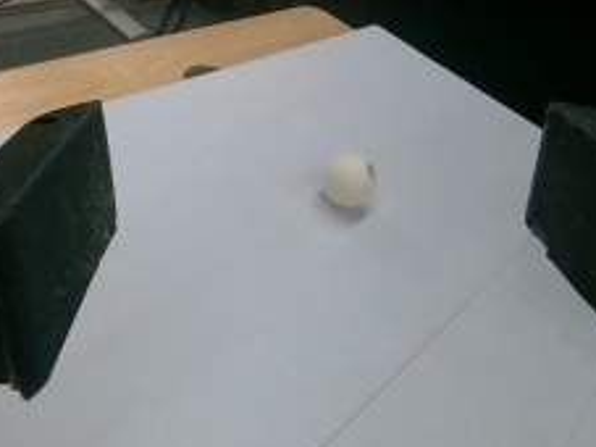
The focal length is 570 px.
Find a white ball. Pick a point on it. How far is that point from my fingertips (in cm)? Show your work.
Where the fingertips would meet: at (310, 161), depth ~ 10.8 cm
White ball: at (350, 172), depth ~ 40.7 cm
Forward = object depth - fingertip depth = 40.7 - 10.8 = 29.9 cm
Right of the fingertips ~ 4.2 cm
Down from the fingertips ~ -0.5 cm
Total distance = sqrt(forward**2 + right**2 + down**2) = sqrt(29.9**2 + 4.2**2 + (-0.5)**2) = 30.2 cm
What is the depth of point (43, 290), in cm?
8.0
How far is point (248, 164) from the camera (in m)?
0.439
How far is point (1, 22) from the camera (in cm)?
179.6
